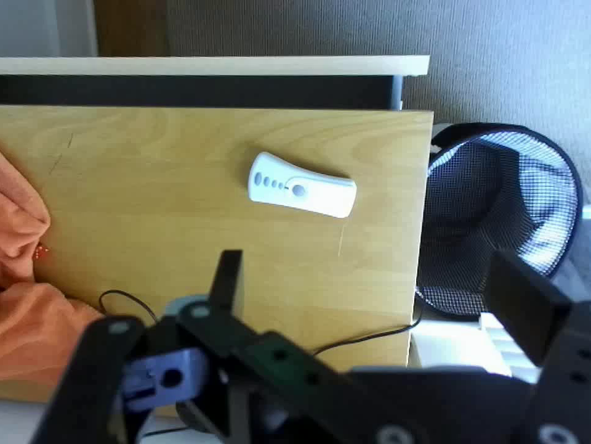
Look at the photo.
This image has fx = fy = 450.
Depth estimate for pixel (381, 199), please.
57.5 cm
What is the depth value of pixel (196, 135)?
57.2 cm
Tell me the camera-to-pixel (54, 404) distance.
8.3 cm
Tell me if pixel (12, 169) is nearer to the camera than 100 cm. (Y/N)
Y
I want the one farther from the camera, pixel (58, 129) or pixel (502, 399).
pixel (58, 129)
